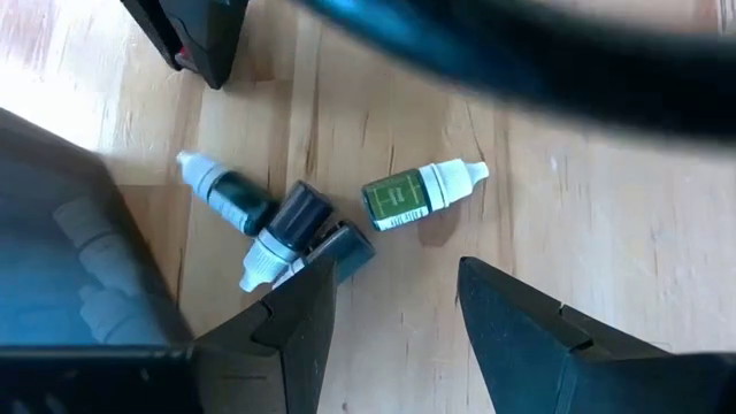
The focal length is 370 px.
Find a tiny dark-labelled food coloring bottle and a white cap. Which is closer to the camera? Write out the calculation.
Tiny dark-labelled food coloring bottle: pixel (403, 197), depth ≈ 13.7 cm
White cap: pixel (202, 170), depth ≈ 15.9 cm
Comparison: 13.7 < 15.9
Answer: tiny dark-labelled food coloring bottle
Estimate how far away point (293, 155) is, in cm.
16.4
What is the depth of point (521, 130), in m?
0.153
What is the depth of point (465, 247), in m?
0.150
